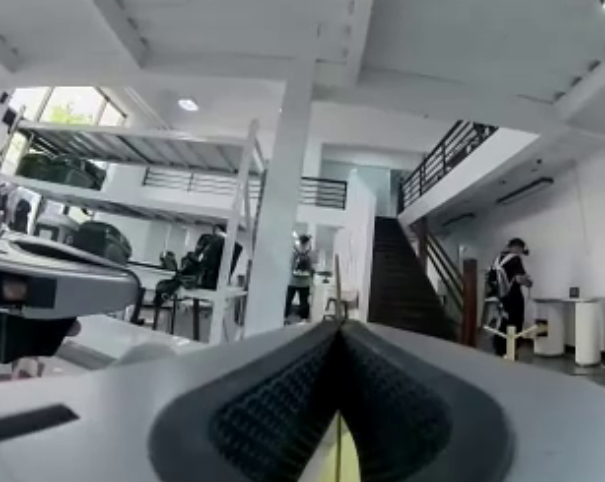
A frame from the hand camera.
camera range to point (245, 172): 1.58 m
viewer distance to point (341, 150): 7.16 m
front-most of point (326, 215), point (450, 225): Point (450, 225)
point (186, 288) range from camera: 1.51 m
